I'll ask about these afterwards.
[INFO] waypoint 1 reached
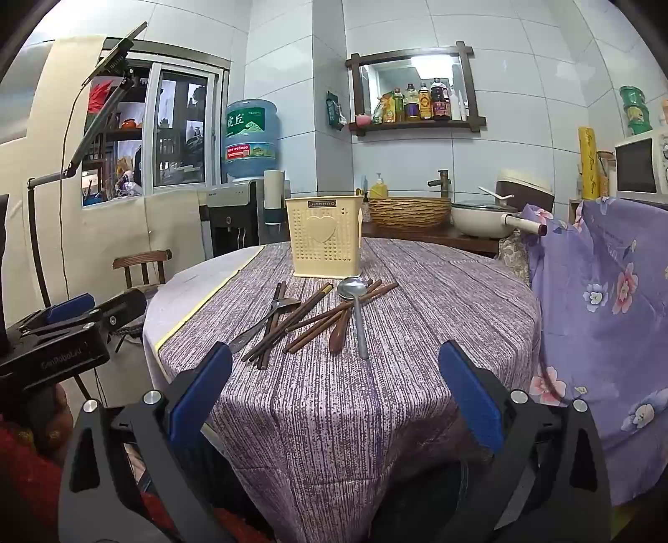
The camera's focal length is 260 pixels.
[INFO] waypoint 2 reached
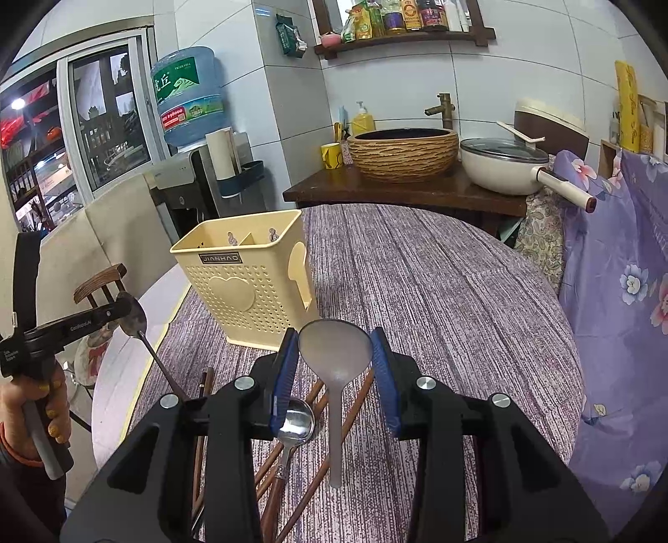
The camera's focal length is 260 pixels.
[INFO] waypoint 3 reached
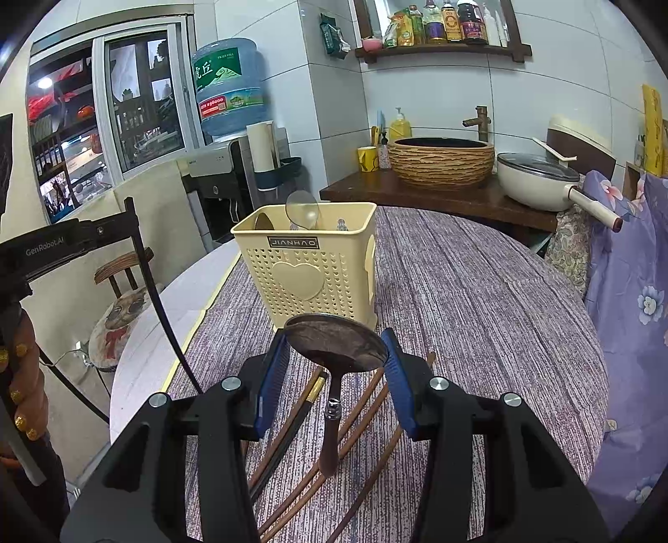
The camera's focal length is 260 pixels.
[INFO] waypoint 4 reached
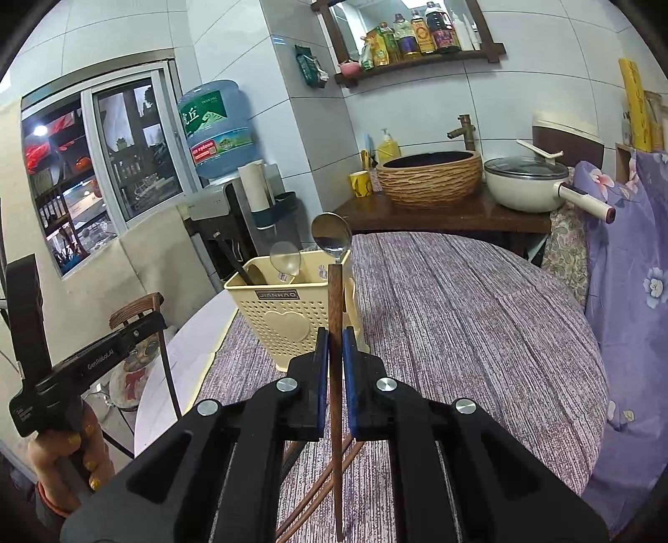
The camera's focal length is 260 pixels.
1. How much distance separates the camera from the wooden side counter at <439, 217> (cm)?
approximately 68.3 centimetres
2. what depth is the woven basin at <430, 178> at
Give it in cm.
approximately 67.3 centimetres
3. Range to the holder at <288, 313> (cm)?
approximately 27.1 centimetres
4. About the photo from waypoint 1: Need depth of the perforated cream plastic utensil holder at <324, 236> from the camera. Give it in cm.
approximately 47.1 centimetres
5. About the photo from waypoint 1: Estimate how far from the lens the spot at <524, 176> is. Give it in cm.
approximately 87.6 centimetres
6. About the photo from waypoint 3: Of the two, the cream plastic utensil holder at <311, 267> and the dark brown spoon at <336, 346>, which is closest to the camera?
the dark brown spoon
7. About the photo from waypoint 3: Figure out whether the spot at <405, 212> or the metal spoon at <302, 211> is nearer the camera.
the metal spoon at <302, 211>
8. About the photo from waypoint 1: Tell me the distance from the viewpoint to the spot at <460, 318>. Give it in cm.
approximately 31.0 centimetres
